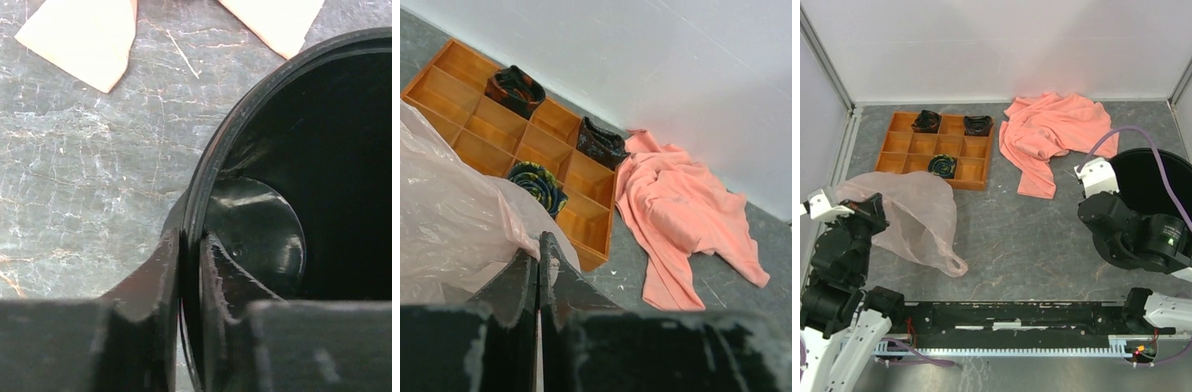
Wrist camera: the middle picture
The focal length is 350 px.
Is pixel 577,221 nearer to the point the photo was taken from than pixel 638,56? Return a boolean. True
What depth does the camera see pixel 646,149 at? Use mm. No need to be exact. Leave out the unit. 783
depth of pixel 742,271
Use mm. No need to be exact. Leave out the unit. 757
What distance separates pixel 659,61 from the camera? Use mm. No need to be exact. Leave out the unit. 700
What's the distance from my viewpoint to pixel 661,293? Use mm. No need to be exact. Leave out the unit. 585
